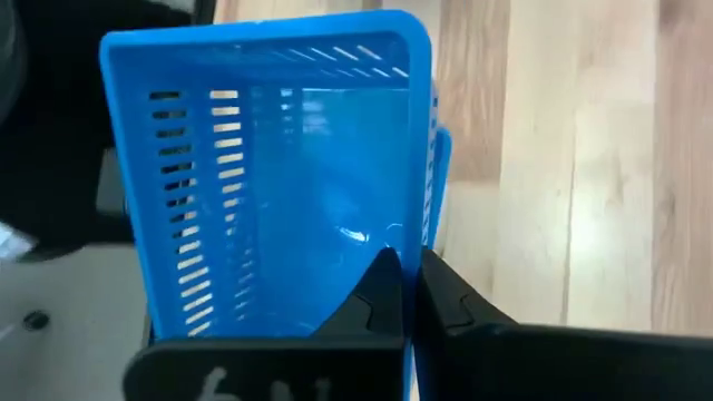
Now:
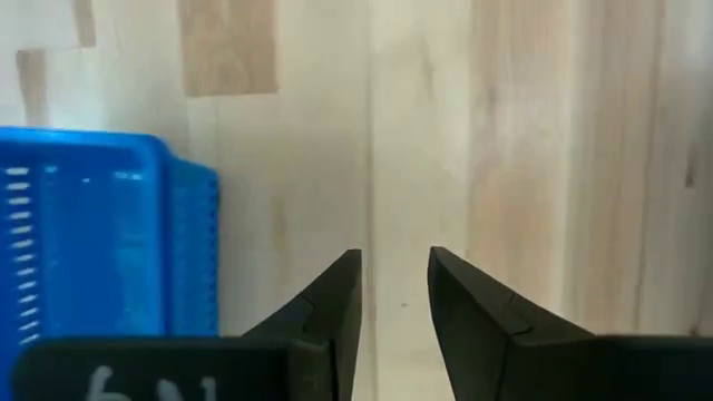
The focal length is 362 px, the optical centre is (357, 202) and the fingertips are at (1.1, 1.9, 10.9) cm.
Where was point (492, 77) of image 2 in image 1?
[674, 186]
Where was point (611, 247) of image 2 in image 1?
out of view
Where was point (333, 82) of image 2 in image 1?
[540, 184]
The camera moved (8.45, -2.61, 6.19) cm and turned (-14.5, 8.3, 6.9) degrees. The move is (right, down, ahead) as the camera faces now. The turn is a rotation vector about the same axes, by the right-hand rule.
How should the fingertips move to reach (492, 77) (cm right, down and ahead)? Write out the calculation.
In image 1: (674, 186)
Lens distortion: small
Corrected for the turn = (674, 186) rotated by (14.5, -8.3, -6.9) degrees = (596, 64)
Disparity in x = 596 − 492 = 104 px
Pixels from centre = 596 − 357 = 239 px
Depth = (focal length × move right − pixels from centre × move ahead) / disparity = (362 × 8.45 − 239 × 6.19) / 104 = (3058.9 − 1479.41) / 104 = 1579.49 / 104 = 15.2 cm
Right of the camera = (x − centre x) × depth / focal length = (492 − 357) × 15.2 / 362 = 5.7 cm
Down from the camera = (y − centre y) × depth / focal length = (77 − 202) × 15.2 / 362 = -5.2 cm
Offset = (right, down, depth) − fingertips = (5.7, -5.2, 15.2) − (1.1, 1.9, 10.9) = (4.6, -7.1, 4.3) cm
Between the fingers? no
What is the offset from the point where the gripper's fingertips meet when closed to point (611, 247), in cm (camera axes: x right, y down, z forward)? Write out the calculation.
In image 1: out of view, so can't triangulate
Depth by eye ≈ 15.6 cm
Right of the camera ≈ 11.1 cm
Down from the camera ≈ 2.0 cm
Offset = (right, down, depth) − fingertips = (11.1, 2.0, 15.6) − (1.1, 1.9, 10.9) = (10.0, 0.1, 4.7) cm
Between the fingers? no
